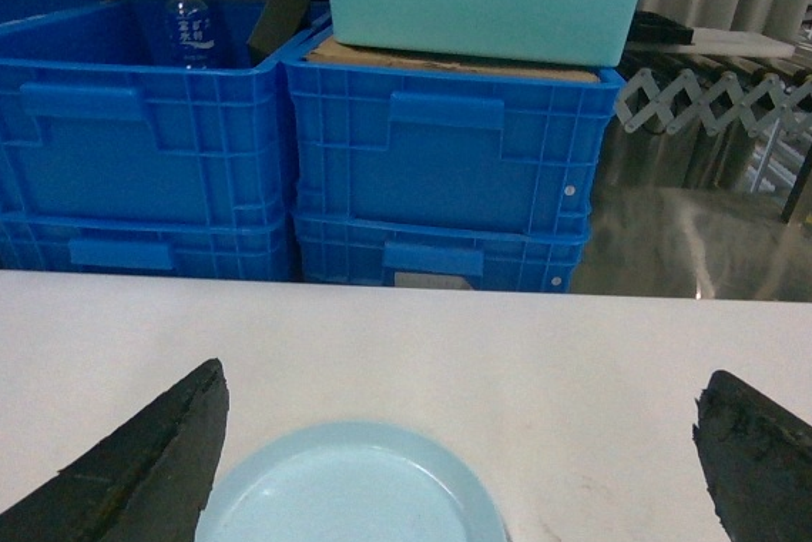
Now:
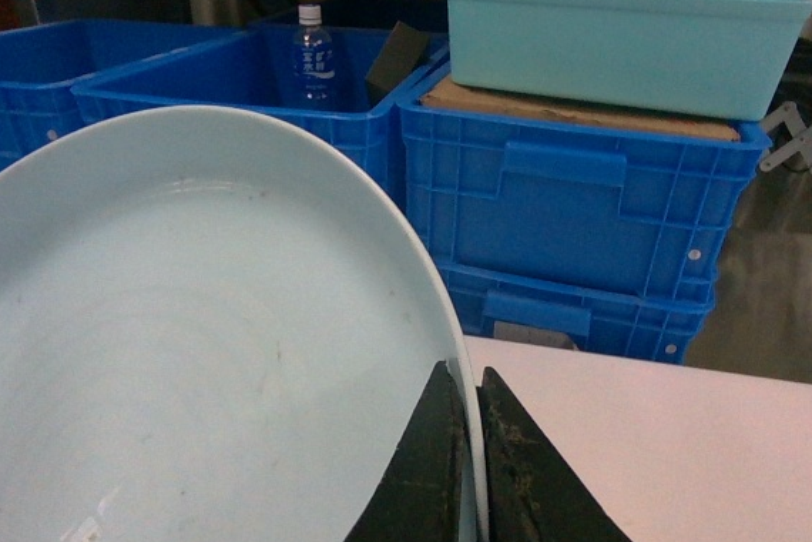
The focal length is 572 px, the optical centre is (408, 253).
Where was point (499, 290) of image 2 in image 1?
[396, 240]
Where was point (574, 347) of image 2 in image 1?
[471, 288]
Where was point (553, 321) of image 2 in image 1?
[450, 265]
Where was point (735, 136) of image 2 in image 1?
[596, 79]
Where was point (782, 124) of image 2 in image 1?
[640, 89]
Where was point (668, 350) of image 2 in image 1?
[554, 282]
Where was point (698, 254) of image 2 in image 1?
[573, 190]
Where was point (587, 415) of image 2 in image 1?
[487, 343]
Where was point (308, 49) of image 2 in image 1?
[183, 17]
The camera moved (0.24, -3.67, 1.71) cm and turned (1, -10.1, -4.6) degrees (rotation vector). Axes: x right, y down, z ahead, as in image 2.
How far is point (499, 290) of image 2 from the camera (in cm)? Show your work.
Same point in image 1: (396, 240)
Lens distortion: small
Without the rotation = (396, 240) rotated by (-1, 10.1, 4.6) degrees = (498, 253)
Shift in y = 253 - 290 = -37 px
Pixels from centre = 253 - 253 = 0 px
Depth = (focal length * move down - pixels from centre * move ahead) / shift = (572 * (-3.67) - 0 * 1.71) / (-37) = (-2099.24 - 0) / (-37) = -2099.24 / (-37) = 56.7 cm
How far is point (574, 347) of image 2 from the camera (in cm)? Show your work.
Same point in image 1: (471, 288)
Lens distortion: small
Without the rotation = (471, 288) rotated by (-1, 10.1, 4.6) degrees = (573, 309)
Shift in y = 309 - 347 = -38 px
Pixels from centre = 309 - 253 = 56 px
Depth = (focal length * move down - pixels from centre * move ahead) / shift = (572 * (-3.67) - 56 * 1.71) / (-38) = (-2099.24 - 95.76) / (-38) = -2195 / (-38) = 57.8 cm
